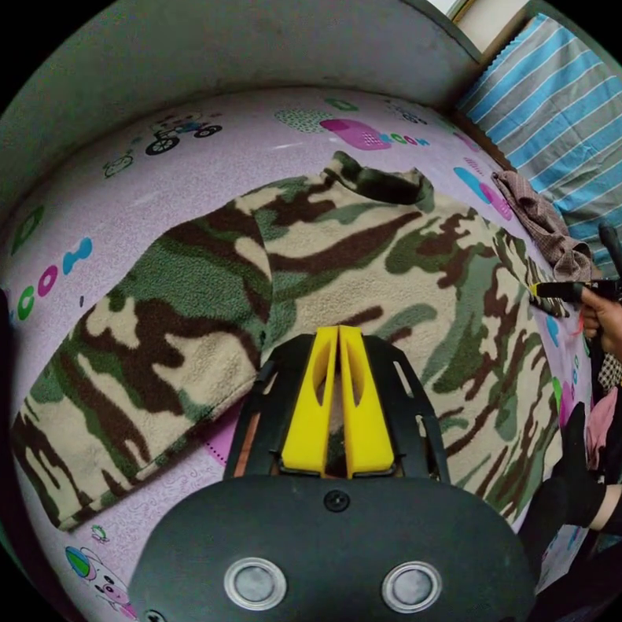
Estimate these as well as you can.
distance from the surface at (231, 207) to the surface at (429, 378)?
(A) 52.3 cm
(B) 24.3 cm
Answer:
B
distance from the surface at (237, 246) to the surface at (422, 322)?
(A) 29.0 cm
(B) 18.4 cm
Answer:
B
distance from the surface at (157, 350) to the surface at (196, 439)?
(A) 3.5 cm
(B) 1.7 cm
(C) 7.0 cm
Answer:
C
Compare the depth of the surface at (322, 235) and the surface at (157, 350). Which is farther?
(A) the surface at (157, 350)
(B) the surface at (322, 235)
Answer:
B
